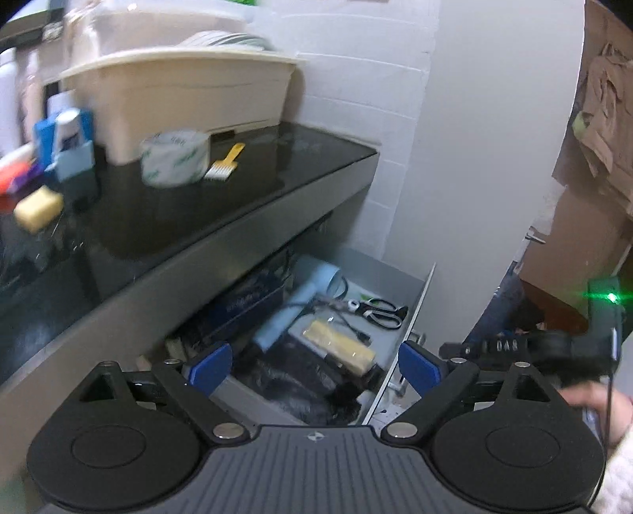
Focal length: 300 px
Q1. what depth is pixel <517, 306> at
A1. 991 millimeters, roughly.

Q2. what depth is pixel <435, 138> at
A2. 477 millimeters, roughly.

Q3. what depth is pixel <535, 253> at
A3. 1550 millimeters, roughly.

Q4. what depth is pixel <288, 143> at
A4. 461 millimeters, roughly.

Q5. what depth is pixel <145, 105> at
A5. 287 millimeters, roughly.

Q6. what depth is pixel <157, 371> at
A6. 85 millimeters, roughly.

